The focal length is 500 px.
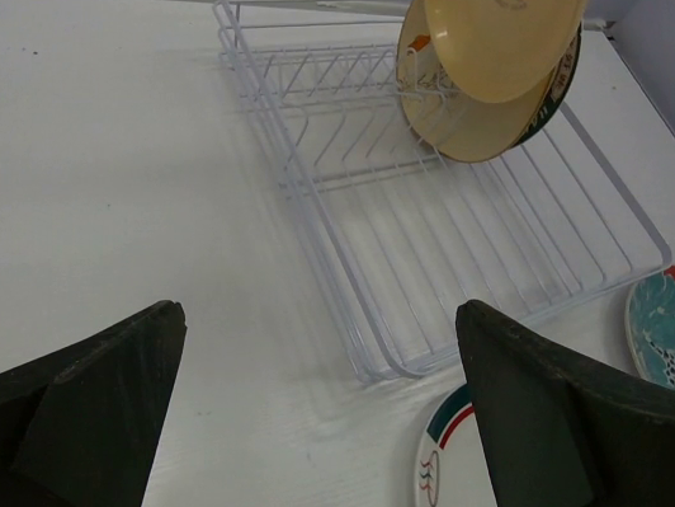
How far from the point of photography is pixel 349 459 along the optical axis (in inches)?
15.09

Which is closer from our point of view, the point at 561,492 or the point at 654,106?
the point at 561,492

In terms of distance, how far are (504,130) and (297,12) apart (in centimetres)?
31.4

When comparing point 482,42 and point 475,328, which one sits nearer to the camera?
point 475,328

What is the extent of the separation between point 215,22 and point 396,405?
0.456 m

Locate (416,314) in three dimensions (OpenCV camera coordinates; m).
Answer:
(0.074, 0.057, 0.462)

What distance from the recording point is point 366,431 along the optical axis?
39.7 cm

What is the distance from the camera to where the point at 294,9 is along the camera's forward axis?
616 millimetres

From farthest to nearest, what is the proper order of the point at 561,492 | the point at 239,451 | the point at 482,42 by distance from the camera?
the point at 482,42
the point at 239,451
the point at 561,492

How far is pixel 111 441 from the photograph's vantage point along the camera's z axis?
103mm

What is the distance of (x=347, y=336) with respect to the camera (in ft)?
1.413

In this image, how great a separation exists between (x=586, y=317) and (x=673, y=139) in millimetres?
398

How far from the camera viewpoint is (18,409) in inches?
2.91

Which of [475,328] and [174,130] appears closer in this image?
[475,328]

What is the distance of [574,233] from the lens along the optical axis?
0.577 meters

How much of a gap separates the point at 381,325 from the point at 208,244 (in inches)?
6.60

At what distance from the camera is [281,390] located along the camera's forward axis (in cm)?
39.2

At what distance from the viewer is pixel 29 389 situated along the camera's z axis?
3.19 inches

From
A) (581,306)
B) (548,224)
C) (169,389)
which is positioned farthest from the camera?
(548,224)

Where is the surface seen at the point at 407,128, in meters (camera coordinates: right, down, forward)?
(0.081, -0.143, 0.569)

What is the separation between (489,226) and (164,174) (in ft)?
1.109

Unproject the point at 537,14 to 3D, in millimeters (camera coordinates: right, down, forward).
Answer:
(159, -190, 391)

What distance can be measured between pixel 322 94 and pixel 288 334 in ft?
0.939
